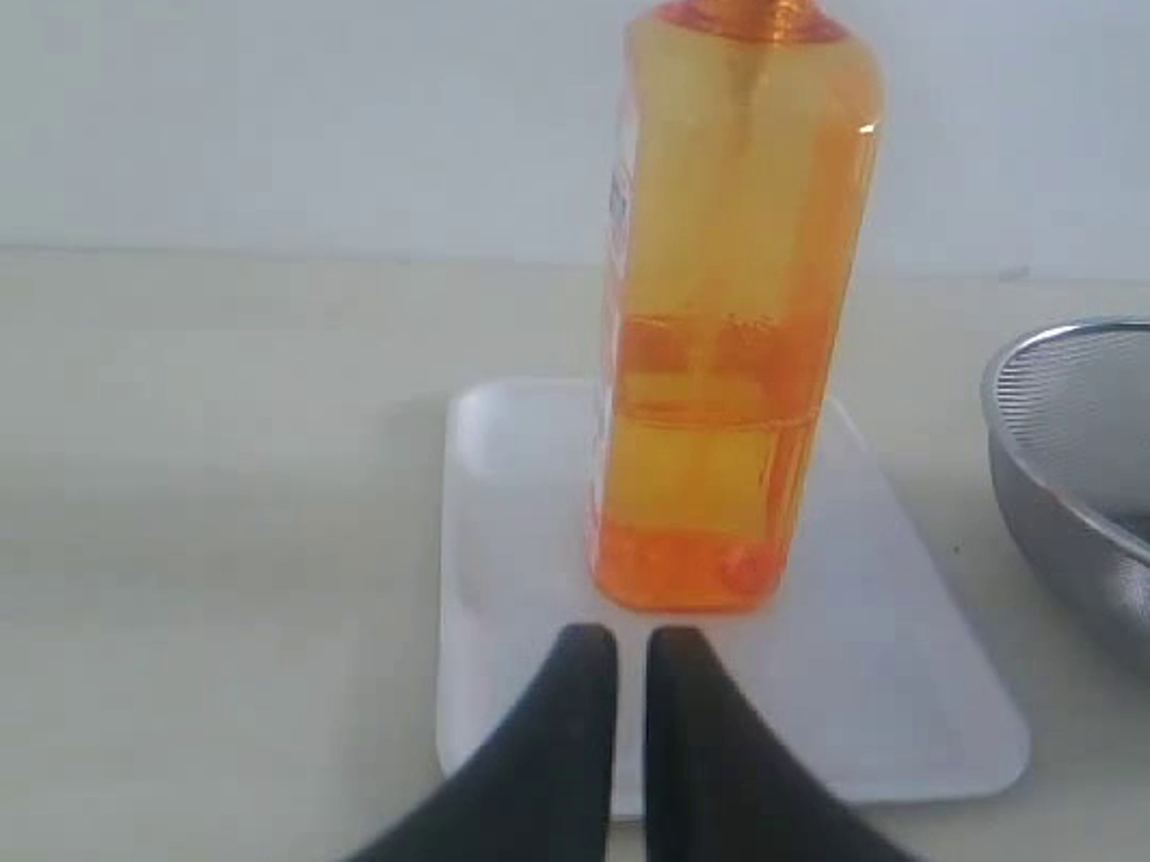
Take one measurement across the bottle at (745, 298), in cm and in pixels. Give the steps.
Physical size ≈ 7.5 cm
Edge pixels: (606, 285), (838, 307)
Size in the image = √((838 - 606)² + (307 - 285)²) = 233 px
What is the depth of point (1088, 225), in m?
0.697
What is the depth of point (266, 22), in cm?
57.1
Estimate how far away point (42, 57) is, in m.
0.569
